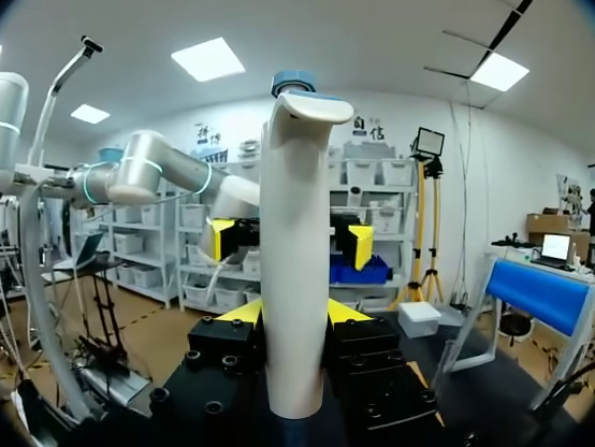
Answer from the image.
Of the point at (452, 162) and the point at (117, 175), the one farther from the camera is the point at (452, 162).
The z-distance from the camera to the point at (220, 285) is 2.35 meters.
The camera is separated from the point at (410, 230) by 2.16 meters.
